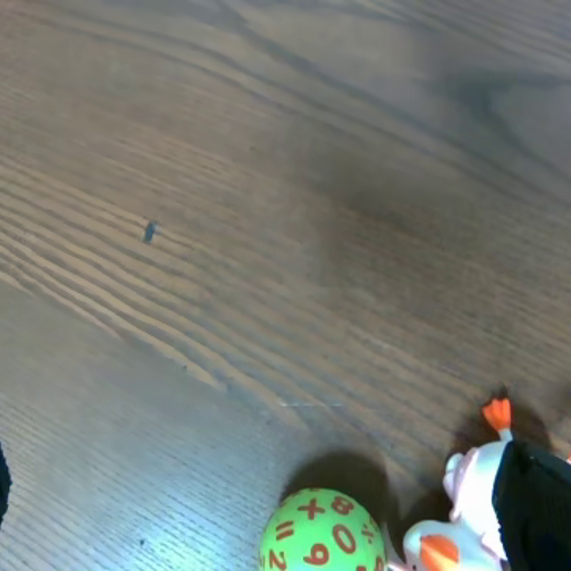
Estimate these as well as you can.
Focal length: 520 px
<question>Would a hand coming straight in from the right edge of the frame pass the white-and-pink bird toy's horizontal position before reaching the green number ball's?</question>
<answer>yes</answer>
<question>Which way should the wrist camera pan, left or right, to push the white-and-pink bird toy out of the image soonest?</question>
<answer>left</answer>
